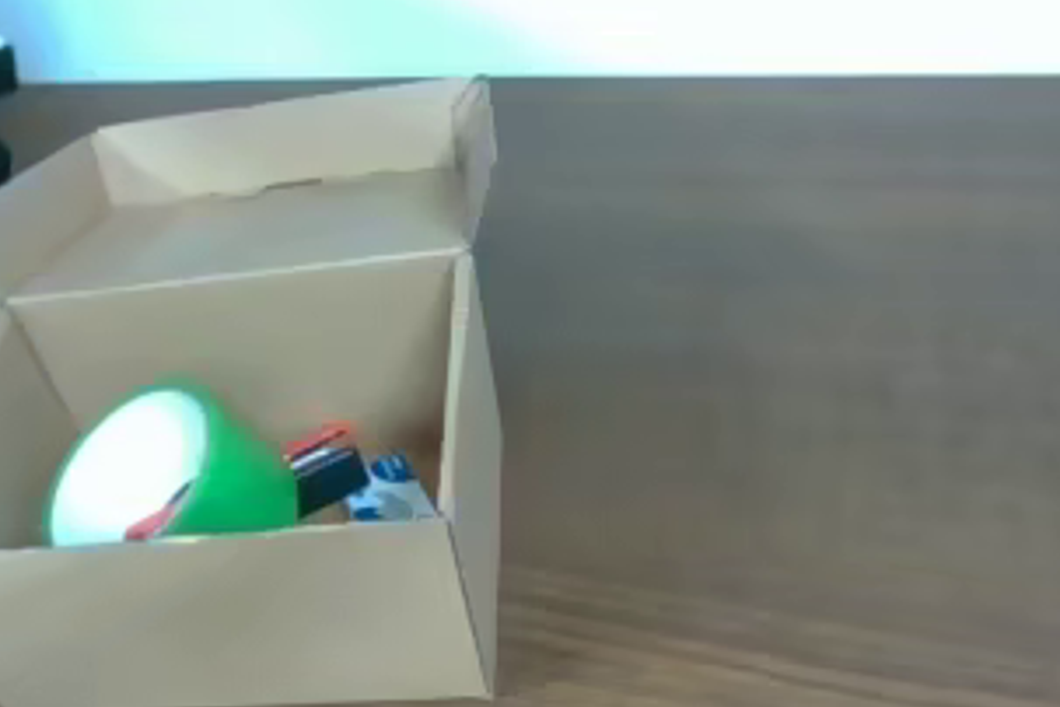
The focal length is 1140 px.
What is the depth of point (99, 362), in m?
0.480
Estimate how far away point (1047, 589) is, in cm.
40.1
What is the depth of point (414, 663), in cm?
39.4
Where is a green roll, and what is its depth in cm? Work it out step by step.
Location: (166, 453)
Edge pixels: (62, 469), (278, 451)
Apparent size = √((278 - 62)² + (469 - 451)²) = 217 px
Real size ≈ 8.3 cm
Depth = focal length · real size / apparent size = 1140 · 8.3 / 217 = 43.6 cm
